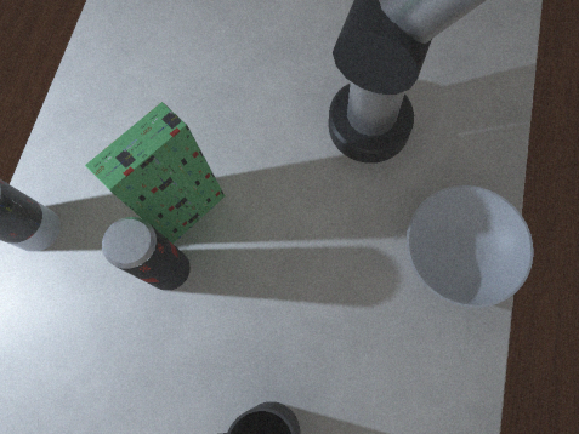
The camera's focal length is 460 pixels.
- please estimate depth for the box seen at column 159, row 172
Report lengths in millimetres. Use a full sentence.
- The box seen at column 159, row 172 has a depth from the camera of 467 mm.
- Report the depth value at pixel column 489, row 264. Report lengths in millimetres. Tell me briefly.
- The depth of pixel column 489, row 264 is 563 mm.
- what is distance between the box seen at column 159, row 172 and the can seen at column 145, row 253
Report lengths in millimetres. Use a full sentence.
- The real-world distance between the box seen at column 159, row 172 and the can seen at column 145, row 253 is approximately 80 mm.
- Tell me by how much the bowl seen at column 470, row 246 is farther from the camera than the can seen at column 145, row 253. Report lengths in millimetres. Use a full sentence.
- The bowl seen at column 470, row 246 sits deeper in the scene than the can seen at column 145, row 253, by 113 mm.
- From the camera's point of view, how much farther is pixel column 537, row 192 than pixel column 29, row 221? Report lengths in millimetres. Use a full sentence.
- The depth of pixel column 537, row 192 exceeds that of pixel column 29, row 221 by 934 mm.
